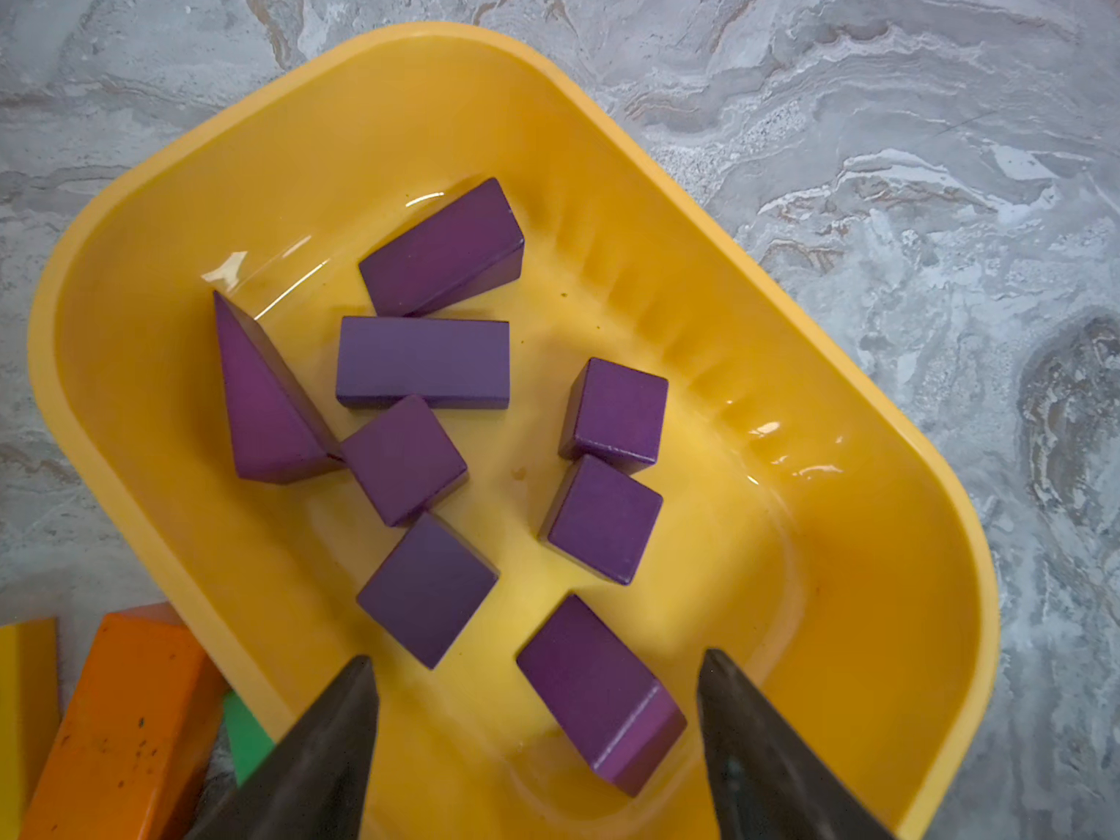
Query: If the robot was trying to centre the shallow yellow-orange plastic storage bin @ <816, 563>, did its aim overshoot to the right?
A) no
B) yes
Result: A
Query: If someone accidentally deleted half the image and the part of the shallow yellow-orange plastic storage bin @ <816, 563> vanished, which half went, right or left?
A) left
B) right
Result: B
